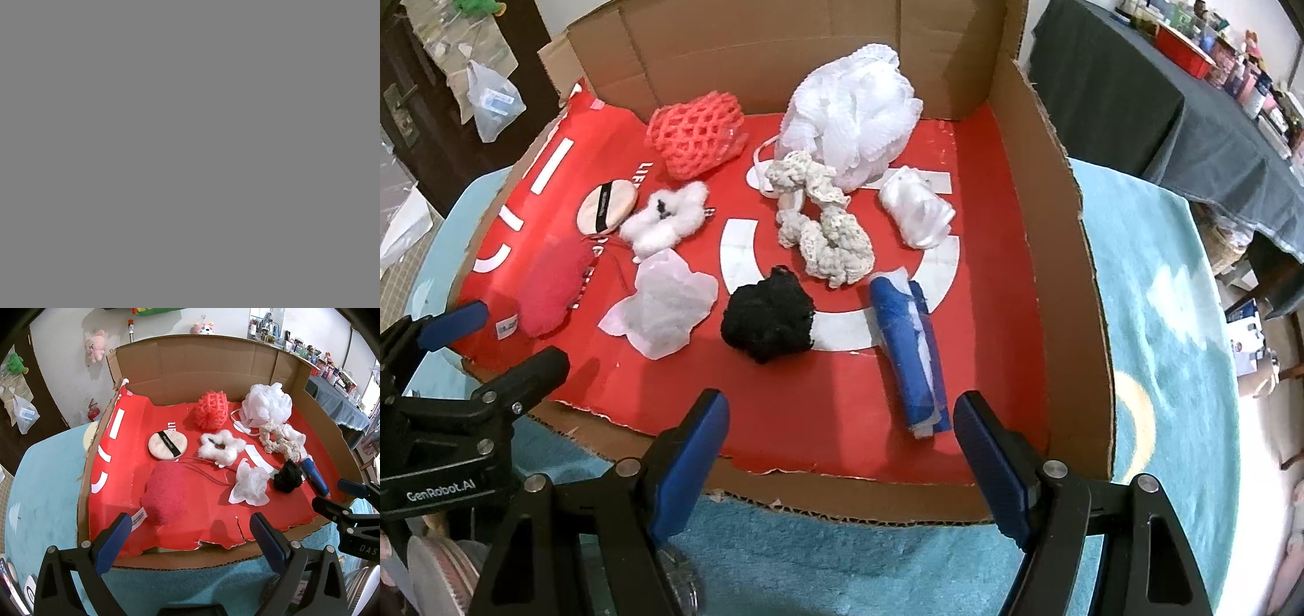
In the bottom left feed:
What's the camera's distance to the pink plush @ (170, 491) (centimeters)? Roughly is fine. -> About 14 centimeters
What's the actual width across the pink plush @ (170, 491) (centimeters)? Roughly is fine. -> About 4 centimeters
